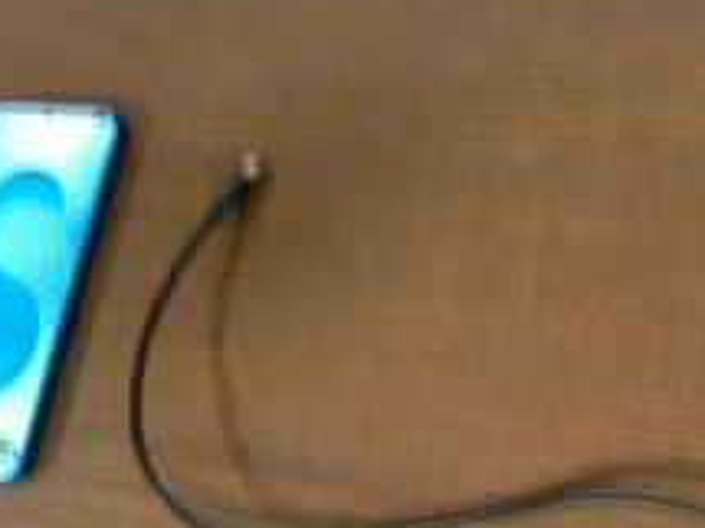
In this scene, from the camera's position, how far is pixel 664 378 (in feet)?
1.124

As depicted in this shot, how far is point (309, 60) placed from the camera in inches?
17.11

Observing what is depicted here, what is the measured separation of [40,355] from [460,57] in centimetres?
20.1

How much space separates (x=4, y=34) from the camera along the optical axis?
1.641 feet

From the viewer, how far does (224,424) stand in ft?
1.284

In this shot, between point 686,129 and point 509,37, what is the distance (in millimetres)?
77

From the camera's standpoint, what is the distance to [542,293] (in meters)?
0.367

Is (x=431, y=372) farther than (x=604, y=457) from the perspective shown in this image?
Yes

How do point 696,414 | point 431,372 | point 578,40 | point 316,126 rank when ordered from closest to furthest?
point 696,414
point 431,372
point 578,40
point 316,126

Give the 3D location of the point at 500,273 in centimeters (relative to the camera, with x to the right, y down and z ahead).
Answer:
(5.2, 0.4, 37.5)

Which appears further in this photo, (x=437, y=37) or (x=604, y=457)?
(x=437, y=37)

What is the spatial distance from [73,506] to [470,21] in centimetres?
24.0

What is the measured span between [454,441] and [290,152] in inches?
5.32

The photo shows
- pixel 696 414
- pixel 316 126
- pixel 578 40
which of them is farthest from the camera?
pixel 316 126

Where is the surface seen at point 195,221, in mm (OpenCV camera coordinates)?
(-63, -16, 427)

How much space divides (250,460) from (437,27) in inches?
7.10

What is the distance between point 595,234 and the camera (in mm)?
368

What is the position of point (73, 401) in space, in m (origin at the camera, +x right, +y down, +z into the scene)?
(-0.110, 0.055, 0.418)

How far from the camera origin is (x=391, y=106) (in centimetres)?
41.3

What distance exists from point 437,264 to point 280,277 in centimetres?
6.2

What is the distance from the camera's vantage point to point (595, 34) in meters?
0.394

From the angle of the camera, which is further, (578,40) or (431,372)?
(578,40)

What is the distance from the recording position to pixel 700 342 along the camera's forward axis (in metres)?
0.342
